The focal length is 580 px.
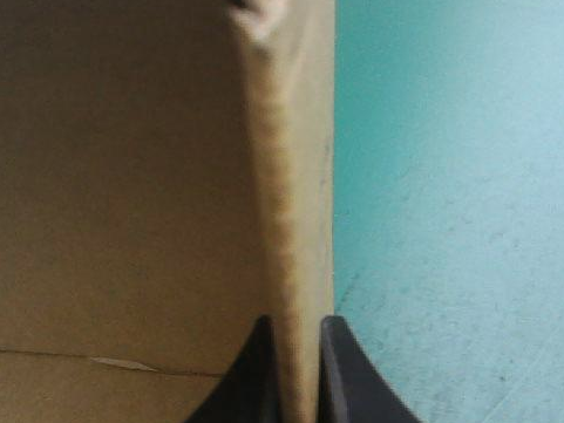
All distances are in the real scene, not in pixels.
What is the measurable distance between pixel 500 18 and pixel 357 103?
121 millimetres

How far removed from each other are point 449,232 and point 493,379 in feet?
0.256

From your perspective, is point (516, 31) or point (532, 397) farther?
point (516, 31)

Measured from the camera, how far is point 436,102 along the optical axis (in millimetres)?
355

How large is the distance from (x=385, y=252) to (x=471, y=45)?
16.8cm

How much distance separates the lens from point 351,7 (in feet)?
1.368

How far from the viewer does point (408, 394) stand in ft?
0.856

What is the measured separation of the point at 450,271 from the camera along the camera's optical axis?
291 millimetres

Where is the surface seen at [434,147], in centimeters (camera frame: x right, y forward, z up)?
(8.9, 33.7, 3.8)

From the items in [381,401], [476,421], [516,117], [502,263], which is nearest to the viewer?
[381,401]

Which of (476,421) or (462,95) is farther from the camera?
(462,95)

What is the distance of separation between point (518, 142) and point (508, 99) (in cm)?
3.5

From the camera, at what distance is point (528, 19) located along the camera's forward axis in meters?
0.387

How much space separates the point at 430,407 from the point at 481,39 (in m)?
0.246

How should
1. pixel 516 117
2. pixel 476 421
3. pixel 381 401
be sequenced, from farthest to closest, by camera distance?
pixel 516 117 → pixel 476 421 → pixel 381 401

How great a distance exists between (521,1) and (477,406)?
0.925 ft

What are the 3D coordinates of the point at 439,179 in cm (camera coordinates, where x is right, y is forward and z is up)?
(8.8, 32.3, 1.8)

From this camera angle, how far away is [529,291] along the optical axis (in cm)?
28.0

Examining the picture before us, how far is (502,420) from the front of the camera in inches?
9.81

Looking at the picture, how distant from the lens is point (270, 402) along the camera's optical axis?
86 millimetres

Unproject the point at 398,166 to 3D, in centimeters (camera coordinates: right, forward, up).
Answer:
(6.7, 33.2, 2.6)

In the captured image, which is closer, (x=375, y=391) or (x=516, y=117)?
(x=375, y=391)

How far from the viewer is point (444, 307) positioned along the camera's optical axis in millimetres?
281
